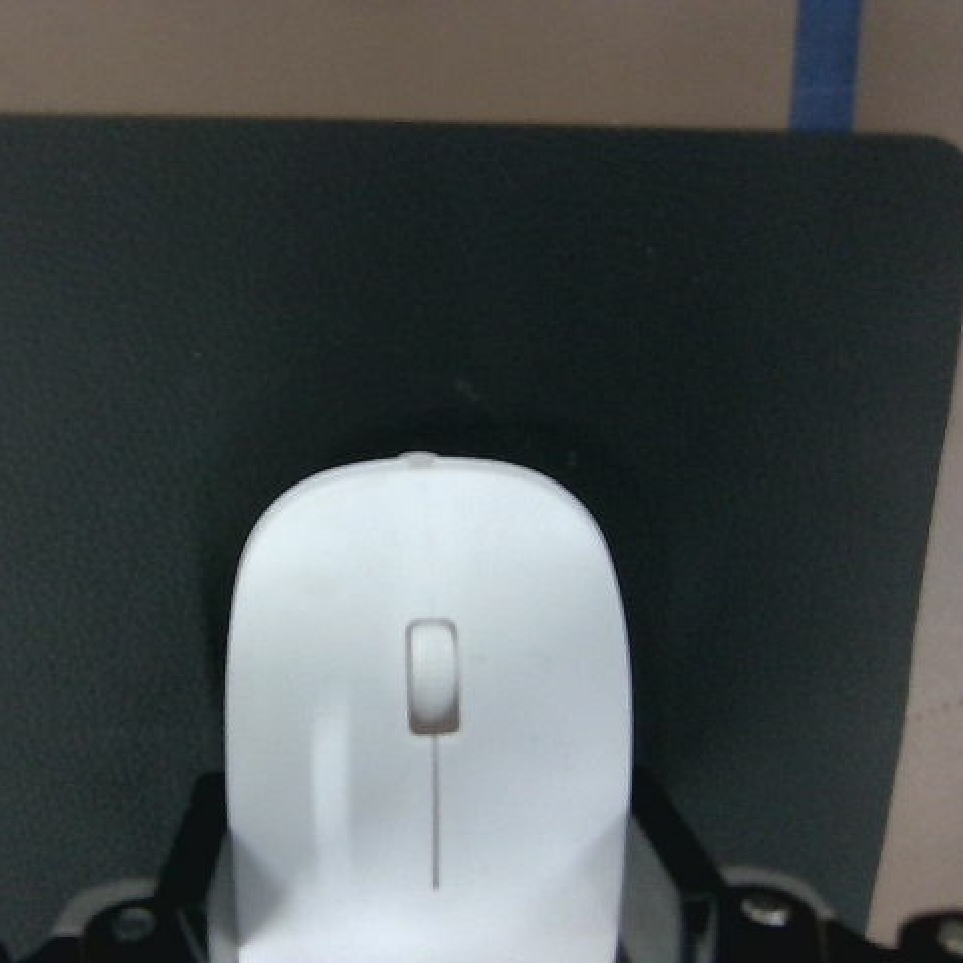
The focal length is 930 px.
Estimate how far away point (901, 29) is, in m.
0.139
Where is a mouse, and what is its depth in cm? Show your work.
Location: (430, 713)
Edges: (225, 708), (630, 708)
Apparent size = 630 − 225 = 405 px
Real size ≈ 6.0 cm
Depth = focal length × real size / apparent size = 930 × 6.0 / 405 = 13.8 cm
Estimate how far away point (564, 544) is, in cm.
13.6
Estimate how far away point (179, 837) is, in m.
0.132
